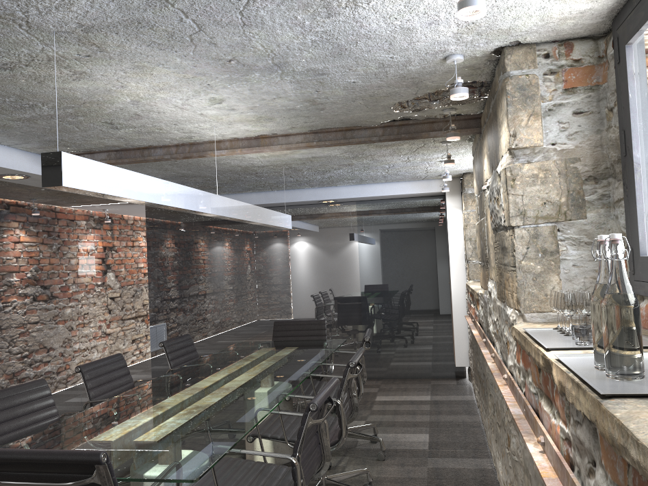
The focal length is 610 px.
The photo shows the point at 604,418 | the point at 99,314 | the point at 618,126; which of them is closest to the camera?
the point at 604,418

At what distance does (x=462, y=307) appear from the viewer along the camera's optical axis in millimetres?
6291

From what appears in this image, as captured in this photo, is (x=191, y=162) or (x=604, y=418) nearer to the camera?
(x=604, y=418)

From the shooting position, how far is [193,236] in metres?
7.27

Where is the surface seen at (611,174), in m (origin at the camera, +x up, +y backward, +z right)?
(0.26, -2.29, 1.08)

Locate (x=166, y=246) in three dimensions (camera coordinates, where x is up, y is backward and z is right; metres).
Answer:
(-0.04, -7.33, -1.91)

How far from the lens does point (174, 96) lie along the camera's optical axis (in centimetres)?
282

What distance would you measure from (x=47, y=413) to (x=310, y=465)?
1359 mm

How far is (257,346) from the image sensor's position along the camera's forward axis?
4720 millimetres

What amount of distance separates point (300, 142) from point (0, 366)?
3100 millimetres

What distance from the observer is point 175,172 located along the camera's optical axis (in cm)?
508

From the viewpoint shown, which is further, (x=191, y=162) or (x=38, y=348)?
(x=38, y=348)

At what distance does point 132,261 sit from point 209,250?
0.89 metres

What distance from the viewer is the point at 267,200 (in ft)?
21.9

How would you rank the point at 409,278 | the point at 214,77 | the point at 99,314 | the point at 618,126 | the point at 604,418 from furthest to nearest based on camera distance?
the point at 409,278 > the point at 99,314 > the point at 214,77 > the point at 618,126 > the point at 604,418

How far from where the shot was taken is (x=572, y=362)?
1469 millimetres

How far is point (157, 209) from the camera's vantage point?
7365mm

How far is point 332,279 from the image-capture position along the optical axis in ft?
22.8

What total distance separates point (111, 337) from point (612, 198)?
18.1 ft

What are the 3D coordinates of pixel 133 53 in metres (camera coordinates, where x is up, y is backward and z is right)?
(0.70, -2.24, -0.71)

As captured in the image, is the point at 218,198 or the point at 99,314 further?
the point at 99,314

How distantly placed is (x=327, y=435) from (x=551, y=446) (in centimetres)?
132

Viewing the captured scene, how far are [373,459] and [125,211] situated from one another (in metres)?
4.25
